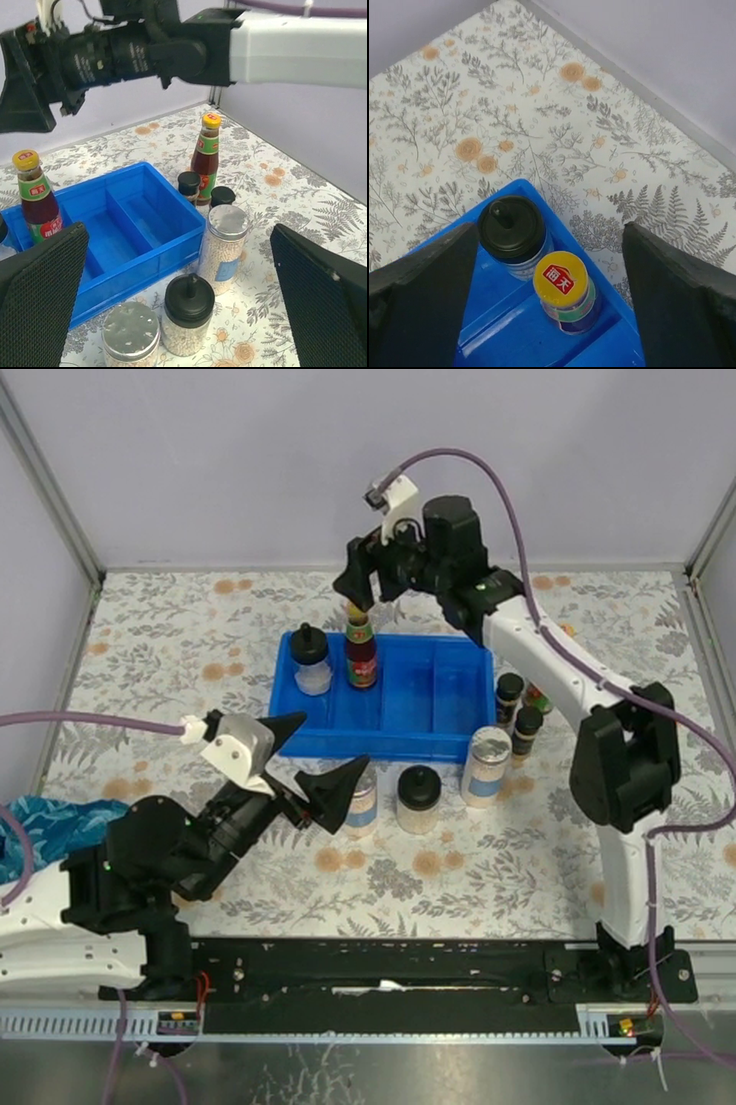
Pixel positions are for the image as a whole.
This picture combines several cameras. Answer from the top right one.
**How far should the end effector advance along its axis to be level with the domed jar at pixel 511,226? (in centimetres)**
It's 8.2 cm.

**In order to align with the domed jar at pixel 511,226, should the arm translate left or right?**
Left, as far as I can tell.

